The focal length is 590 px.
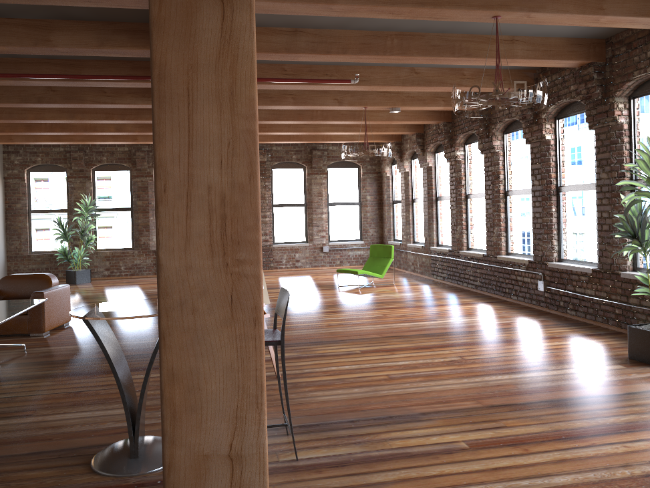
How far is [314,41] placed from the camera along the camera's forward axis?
6.10 meters

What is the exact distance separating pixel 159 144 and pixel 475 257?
9.38 m

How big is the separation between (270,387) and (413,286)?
22.3 feet

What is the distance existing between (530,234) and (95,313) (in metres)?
7.14

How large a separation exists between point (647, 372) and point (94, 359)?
530cm

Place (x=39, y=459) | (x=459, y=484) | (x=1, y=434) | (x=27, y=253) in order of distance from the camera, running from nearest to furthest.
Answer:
(x=459, y=484) → (x=39, y=459) → (x=1, y=434) → (x=27, y=253)

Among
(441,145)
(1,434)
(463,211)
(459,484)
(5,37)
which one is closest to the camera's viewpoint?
(459,484)

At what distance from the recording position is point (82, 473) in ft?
11.4

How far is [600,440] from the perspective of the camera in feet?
12.2

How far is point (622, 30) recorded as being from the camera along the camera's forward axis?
6453mm

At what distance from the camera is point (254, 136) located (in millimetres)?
1671

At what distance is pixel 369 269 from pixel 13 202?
874 cm

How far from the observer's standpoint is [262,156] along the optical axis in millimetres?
15002

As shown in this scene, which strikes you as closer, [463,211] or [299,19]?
[299,19]

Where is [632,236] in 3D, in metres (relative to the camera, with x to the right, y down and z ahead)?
(2.82, -0.07, 5.41)

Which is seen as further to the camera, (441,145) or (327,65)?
(441,145)

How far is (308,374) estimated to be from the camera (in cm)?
544

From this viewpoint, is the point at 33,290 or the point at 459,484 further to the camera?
the point at 33,290

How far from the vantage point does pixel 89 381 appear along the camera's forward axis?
5.41 m

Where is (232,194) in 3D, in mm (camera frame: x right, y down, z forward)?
(-262, -139, 1667)

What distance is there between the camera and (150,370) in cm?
348

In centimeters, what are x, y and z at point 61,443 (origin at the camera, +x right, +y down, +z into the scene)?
(-172, 130, 393)

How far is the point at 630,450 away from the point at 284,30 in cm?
478
